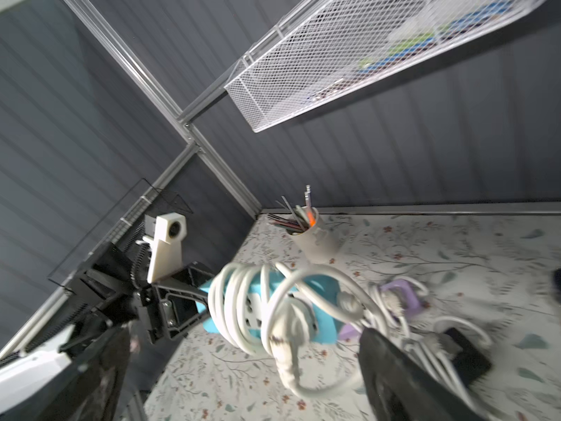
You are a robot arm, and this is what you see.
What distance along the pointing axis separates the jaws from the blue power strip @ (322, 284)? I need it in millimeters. 75 mm
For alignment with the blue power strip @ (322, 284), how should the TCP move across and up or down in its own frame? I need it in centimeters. right by 5.8 cm; down by 4.3 cm
